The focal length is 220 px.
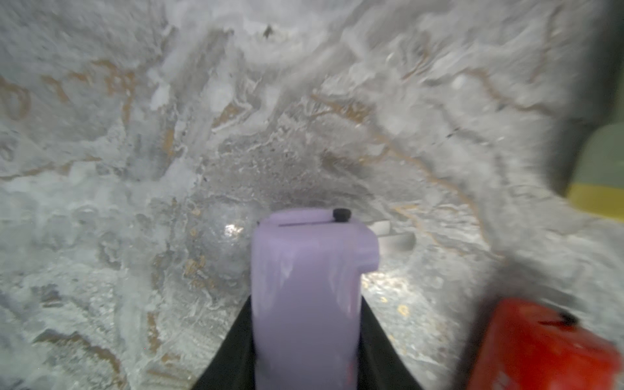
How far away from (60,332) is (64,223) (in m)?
0.056

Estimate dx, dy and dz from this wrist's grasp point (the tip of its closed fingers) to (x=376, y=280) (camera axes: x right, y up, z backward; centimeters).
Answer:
(3.4, 0.6, -1.2)

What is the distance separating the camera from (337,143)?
0.313 feet

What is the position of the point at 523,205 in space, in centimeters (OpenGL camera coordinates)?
(10.0, -0.9, -10.0)

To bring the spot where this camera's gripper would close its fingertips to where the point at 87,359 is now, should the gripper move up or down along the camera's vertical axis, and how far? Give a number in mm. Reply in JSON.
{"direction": "down", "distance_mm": 35}

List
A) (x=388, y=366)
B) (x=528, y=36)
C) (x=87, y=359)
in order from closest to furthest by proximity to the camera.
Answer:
(x=388, y=366), (x=528, y=36), (x=87, y=359)

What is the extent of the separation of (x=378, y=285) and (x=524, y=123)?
0.305 ft

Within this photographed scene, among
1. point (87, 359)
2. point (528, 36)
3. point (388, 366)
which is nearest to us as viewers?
point (388, 366)

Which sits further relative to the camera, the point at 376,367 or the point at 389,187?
the point at 389,187

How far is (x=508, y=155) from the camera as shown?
0.096 meters

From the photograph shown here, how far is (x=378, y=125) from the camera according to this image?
0.308 ft

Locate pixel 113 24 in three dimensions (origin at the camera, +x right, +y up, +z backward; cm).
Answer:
(-7.8, 6.0, -8.8)

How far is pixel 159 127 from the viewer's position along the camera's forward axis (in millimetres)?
95

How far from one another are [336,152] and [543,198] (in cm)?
9.8

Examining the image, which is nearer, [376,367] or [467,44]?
[376,367]

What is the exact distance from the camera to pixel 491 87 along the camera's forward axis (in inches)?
3.58

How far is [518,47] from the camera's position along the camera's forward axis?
88 mm

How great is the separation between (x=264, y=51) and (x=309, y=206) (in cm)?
6.4

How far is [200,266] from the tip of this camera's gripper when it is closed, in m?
0.055

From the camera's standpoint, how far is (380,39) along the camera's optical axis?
8.8 centimetres

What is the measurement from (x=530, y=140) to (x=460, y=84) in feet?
0.132

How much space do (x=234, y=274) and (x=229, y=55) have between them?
0.092 meters

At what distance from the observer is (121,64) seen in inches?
3.55

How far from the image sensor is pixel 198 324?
0.110 metres

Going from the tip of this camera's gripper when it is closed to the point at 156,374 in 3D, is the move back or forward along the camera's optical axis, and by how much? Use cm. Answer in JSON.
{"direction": "forward", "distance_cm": 2.0}

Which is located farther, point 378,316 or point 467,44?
point 378,316

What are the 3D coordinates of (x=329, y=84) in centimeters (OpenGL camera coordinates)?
(0.9, 3.9, -9.1)
